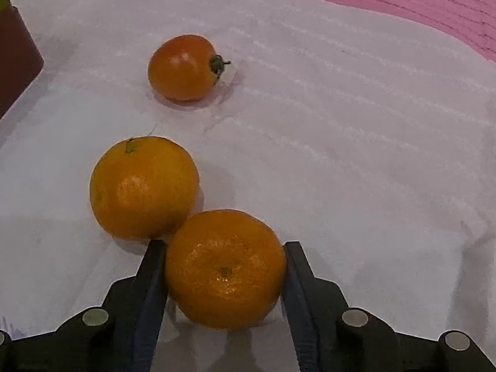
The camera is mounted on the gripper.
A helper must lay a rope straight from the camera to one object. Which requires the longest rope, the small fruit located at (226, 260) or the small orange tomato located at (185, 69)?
the small orange tomato

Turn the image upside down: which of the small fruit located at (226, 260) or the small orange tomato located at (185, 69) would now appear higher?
the small fruit

